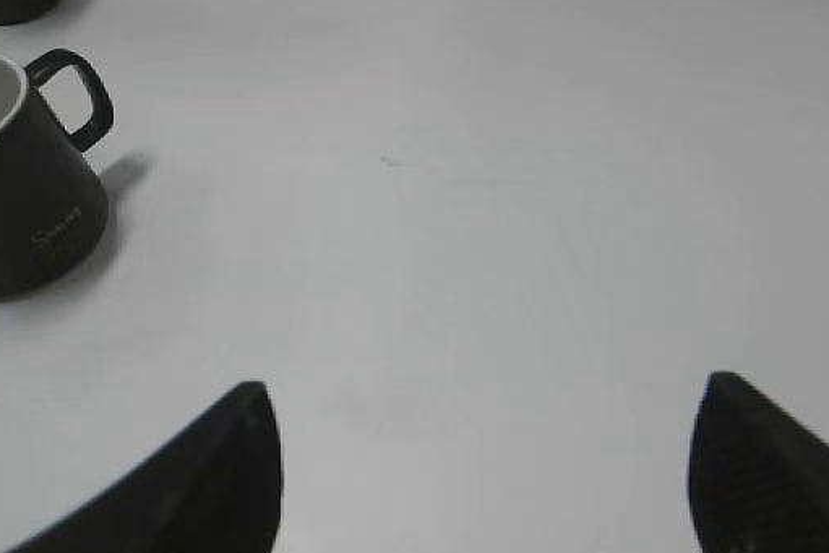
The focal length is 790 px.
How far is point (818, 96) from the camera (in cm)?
49.6
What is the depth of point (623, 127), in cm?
47.7
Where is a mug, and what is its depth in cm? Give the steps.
Location: (26, 184)
Edges: (45, 54), (45, 284)
Size in the image = 284 - 54 = 230 px
Actual size ~ 11.6 cm
Depth = focal length * actual size / size in the image = 790 * 11.6 / 230 = 39.8 cm
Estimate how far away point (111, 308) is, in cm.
39.1
